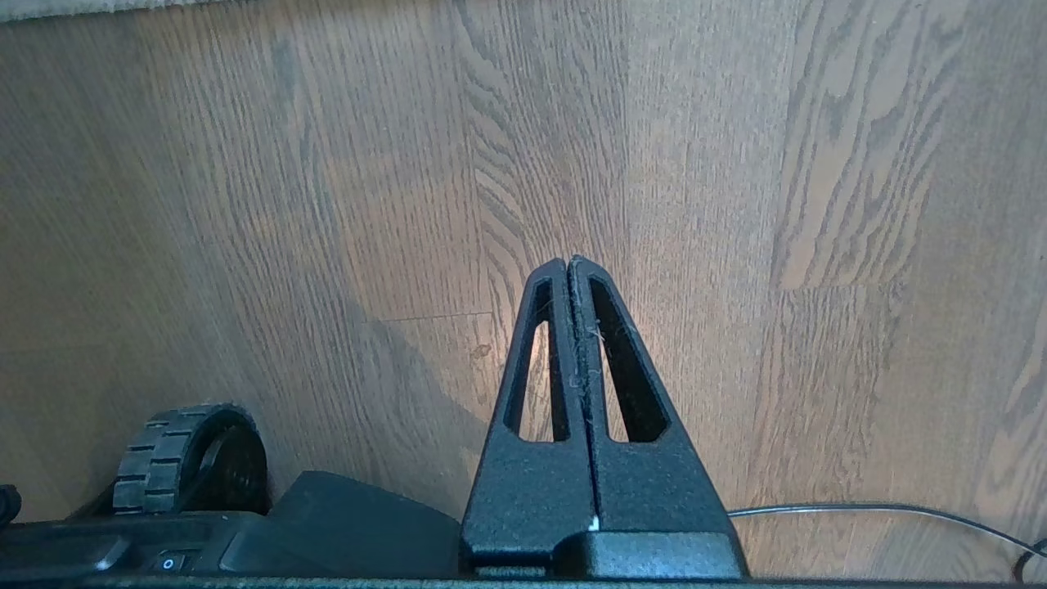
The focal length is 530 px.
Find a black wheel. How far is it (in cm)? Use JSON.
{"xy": [190, 469], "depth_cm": 43.5}
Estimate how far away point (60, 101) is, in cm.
41.7
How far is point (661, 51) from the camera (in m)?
0.394
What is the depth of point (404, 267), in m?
0.470
